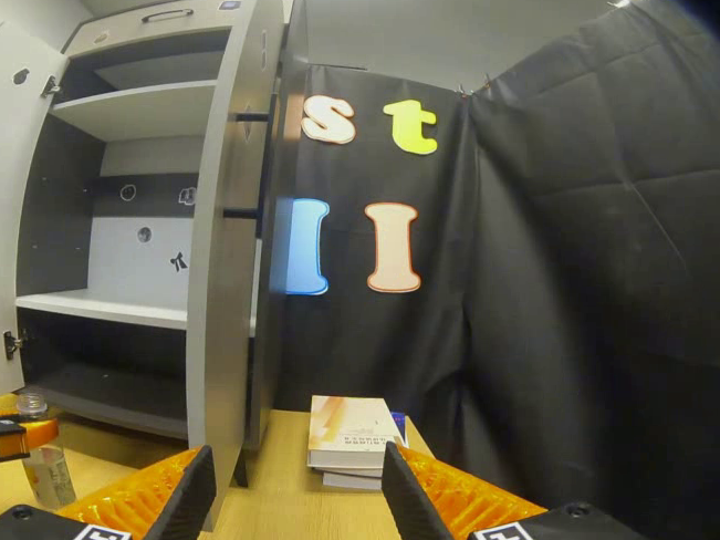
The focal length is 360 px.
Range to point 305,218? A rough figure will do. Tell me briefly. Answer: Point 305,218 lies at roughly 95 centimeters from the camera.
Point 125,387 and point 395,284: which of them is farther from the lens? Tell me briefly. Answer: Checking point 125,387 against point 395,284, the farther from the camera turns out to be point 395,284.
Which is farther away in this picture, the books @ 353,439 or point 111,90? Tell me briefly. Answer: Of the pair the books @ 353,439 and point 111,90, the one farther out is point 111,90.
